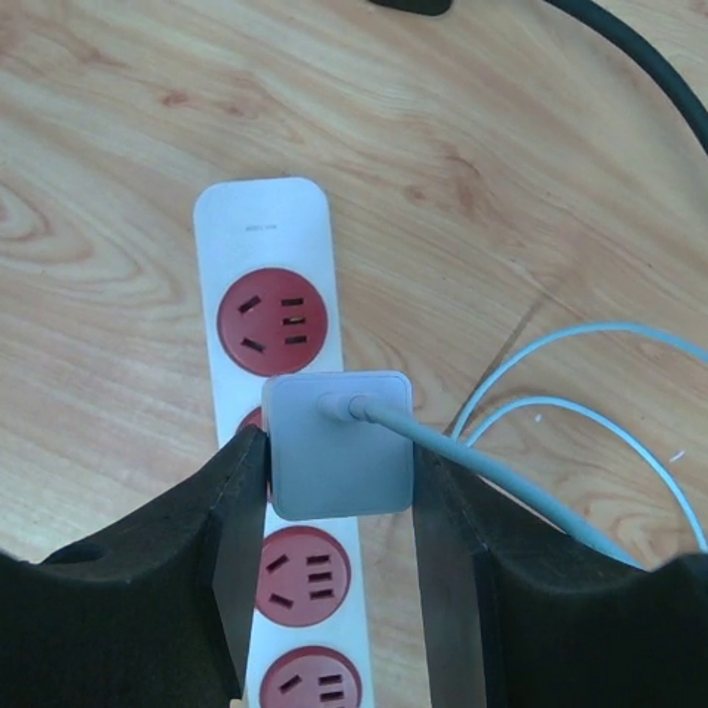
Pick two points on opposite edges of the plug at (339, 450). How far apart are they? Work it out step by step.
Real size: about 3.1 cm
Opposite edges: (336, 372), (343, 515)
Size in pixels = sqrt((343 - 336)^2 + (515 - 372)^2) = 143 px
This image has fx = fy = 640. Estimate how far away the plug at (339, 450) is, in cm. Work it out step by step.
Distance from the camera = focal length * real size / size in pixels = 640 * 3.1 / 143 = 13.9 cm
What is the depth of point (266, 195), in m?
0.21
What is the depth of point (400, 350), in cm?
25.1
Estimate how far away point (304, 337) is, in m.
0.21
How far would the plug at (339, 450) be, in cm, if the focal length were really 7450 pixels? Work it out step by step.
Distance from the camera = focal length * real size / size in pixels = 7450 * 3.1 / 143 = 161.5 cm
